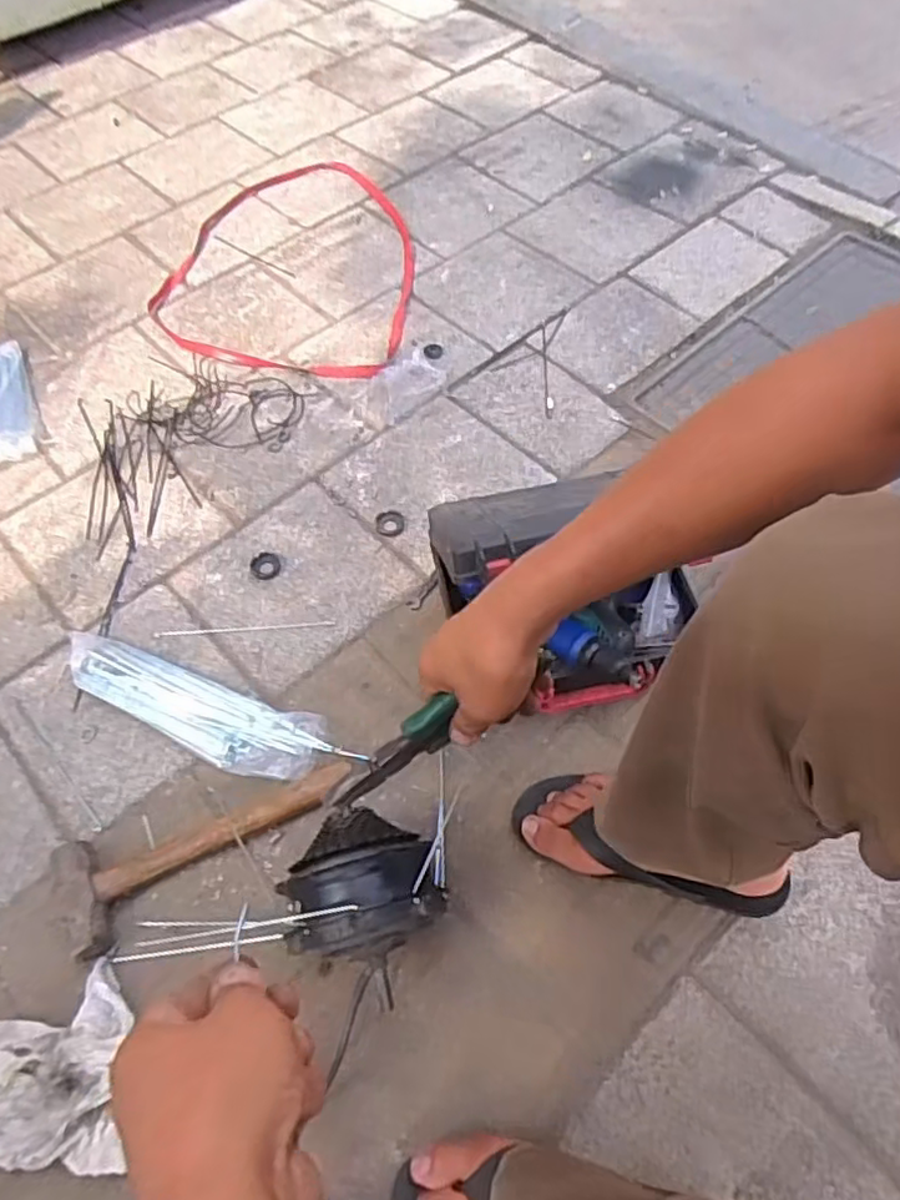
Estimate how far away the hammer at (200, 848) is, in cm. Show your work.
Edge pixels: (54, 867), (351, 773)
Real size parallel to the image plane: about 32.2 cm
Apparent size = sqrt((351 - 54)^2 + (867 - 773)^2) = 312 px
Focal length: about 730 px
Depth = focal length * real size / apparent size = 730 * 32.2 / 312 = 75.3 cm
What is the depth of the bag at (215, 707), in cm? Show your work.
Edge pixels: (71, 650), (366, 762)
Real size parallel to the image plane: about 36.3 cm
Apparent size = sqrt((366 - 71)^2 + (762 - 650)^2) = 316 px
Depth = focal length * real size / apparent size = 730 * 36.3 / 316 = 83.9 cm
